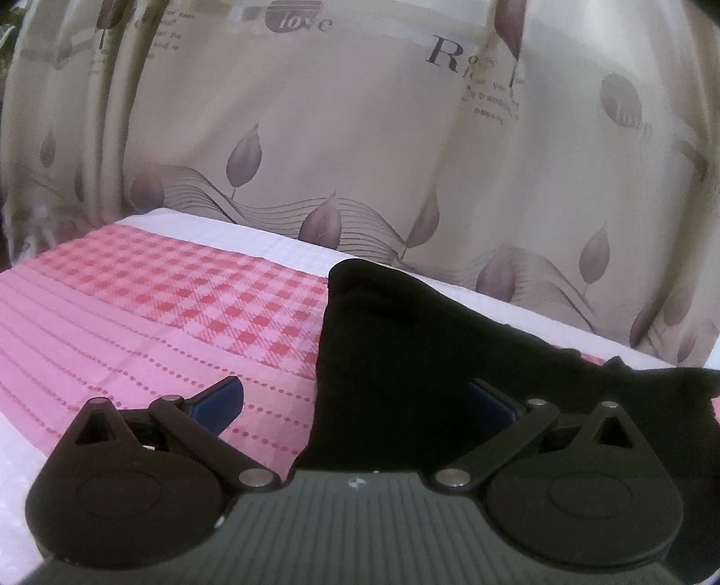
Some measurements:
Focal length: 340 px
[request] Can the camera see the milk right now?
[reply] Nope
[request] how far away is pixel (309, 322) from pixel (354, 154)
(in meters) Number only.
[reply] 0.239
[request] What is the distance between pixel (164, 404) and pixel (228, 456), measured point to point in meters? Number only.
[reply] 0.035
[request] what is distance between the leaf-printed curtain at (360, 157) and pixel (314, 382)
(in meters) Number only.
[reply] 0.300
